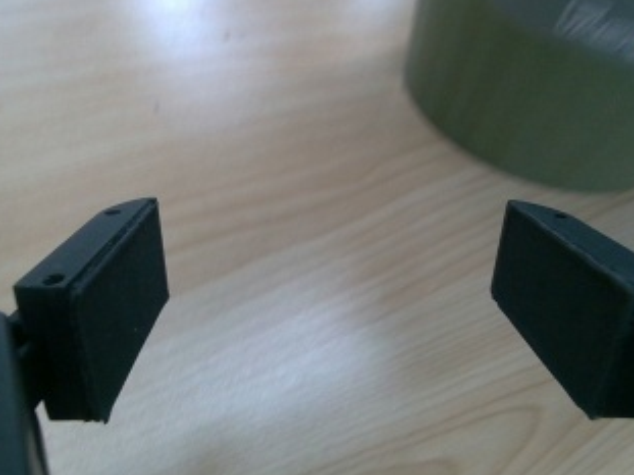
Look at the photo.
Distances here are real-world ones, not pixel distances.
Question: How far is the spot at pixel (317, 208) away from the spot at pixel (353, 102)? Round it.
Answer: roughly 8 cm

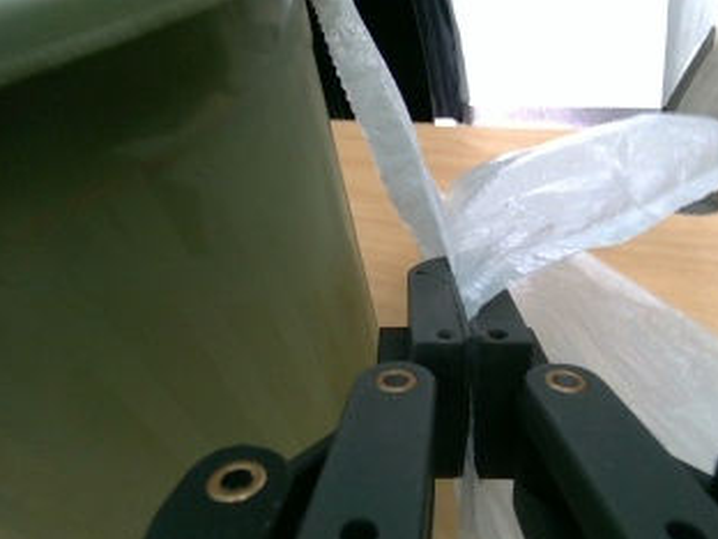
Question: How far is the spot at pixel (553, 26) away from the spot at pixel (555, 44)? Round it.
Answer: roughly 6 cm

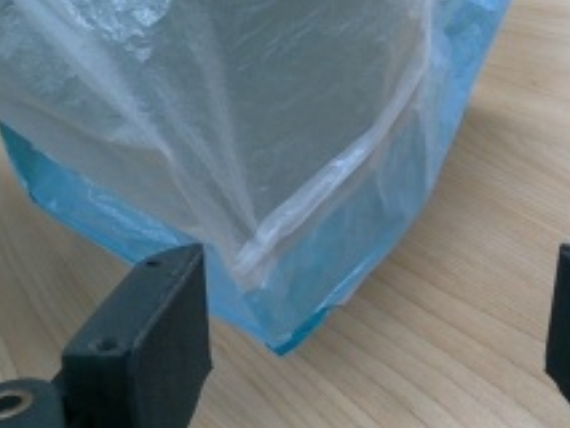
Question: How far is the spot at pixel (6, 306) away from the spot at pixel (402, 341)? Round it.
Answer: roughly 19 cm

